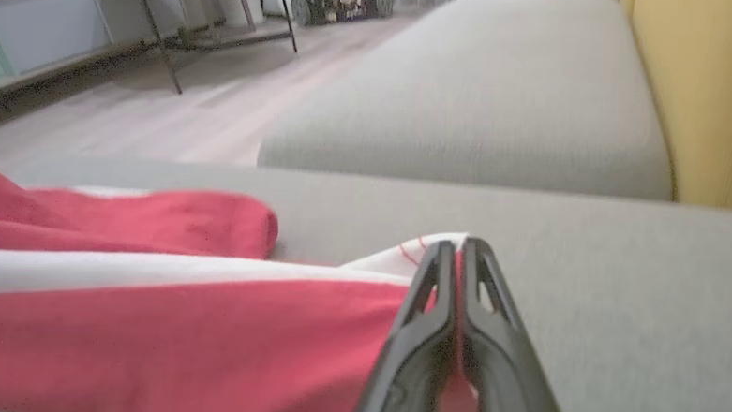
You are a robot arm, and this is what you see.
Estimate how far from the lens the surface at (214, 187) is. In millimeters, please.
approximately 466 mm
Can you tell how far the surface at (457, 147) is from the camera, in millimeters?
approximately 559 mm
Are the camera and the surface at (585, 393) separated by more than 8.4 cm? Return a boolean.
true
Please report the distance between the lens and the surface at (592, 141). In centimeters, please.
approximately 50.7 cm
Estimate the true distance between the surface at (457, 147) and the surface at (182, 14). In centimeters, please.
approximately 293.7 cm
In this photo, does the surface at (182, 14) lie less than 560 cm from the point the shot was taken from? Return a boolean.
true
